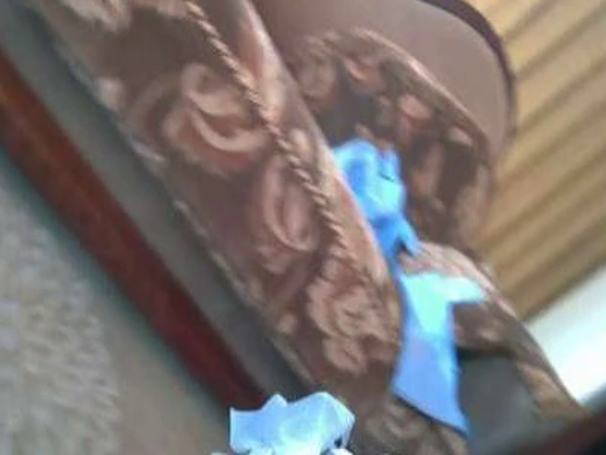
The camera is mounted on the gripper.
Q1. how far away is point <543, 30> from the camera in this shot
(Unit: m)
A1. 2.61

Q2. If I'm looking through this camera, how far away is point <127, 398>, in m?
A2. 0.86

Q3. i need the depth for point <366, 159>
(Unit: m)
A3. 1.24

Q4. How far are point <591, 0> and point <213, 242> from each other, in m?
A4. 2.55

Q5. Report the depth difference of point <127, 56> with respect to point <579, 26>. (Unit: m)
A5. -2.00

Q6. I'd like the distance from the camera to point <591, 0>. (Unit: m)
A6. 2.59

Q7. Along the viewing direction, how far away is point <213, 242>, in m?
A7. 0.76

